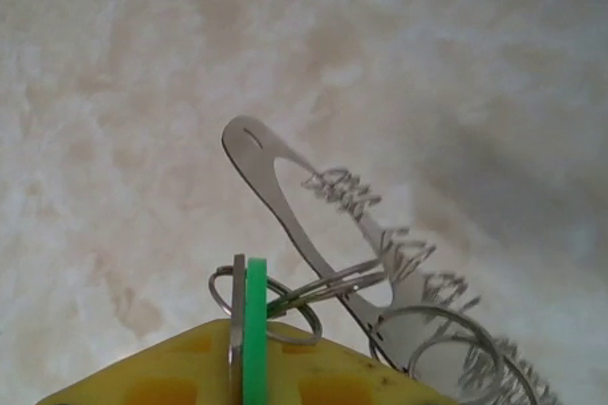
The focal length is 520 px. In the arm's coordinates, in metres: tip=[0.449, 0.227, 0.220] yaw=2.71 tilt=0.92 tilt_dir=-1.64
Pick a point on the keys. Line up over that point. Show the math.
Keys: at (255, 320)
Spot straight below the gripper: (415, 358)
Offset right in the picture ≈ 0.013 m, after correcting for the viewing angle (in raw pixels, the point is left of the landing spot)
Offset up in the picture ≈ 0.003 m
Picture right, in the arm's axes = (cos(yaw), sin(yaw)) = (cos(2.71), sin(2.71)) = (-0.908, 0.418)
Picture up, in the arm's axes = (-sin(yaw), cos(yaw)) = (-0.418, -0.908)
Move = offset right × picture right + offset up × picture up = 0.013 × (-0.908, 0.418) + 0.003 × (-0.418, -0.908) = (-0.013, 0.003) m
Goal = tip + move = (0.449, 0.227) + (-0.013, 0.003) = (0.436, 0.230) m
Distance to move = √((-0.013)² + 0.003²) = 0.013 m
Lined up to begin with (within 0.02 m)? 0.013 < 0.02, so yes
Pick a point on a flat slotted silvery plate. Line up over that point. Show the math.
Flat slotted silvery plate: at (266, 166)
Spot straight below the gripper: (415, 358)
Offset right in the picture ≈ -0.080 m
Offset up in the picture ≈ 0.116 m
Picture right, in the arm's axes = (cos(yaw), sin(yaw)) = (cos(2.71), sin(2.71)) = (-0.908, 0.418)
Picture up, in the arm's axes = (-sin(yaw), cos(yaw)) = (-0.418, -0.908)
Move = offset right × picture right + offset up × picture up = -0.080 × (-0.908, 0.418) + 0.116 × (-0.418, -0.908) = (0.024, -0.139) m
Goal = tip + move = (0.449, 0.227) + (0.024, -0.139) = (0.473, 0.088) m
Distance to move = √(0.024² + (-0.139)²) = 0.141 m
Lined up to begin with (within 0.02 m)? 0.141 ≥ 0.02, so no
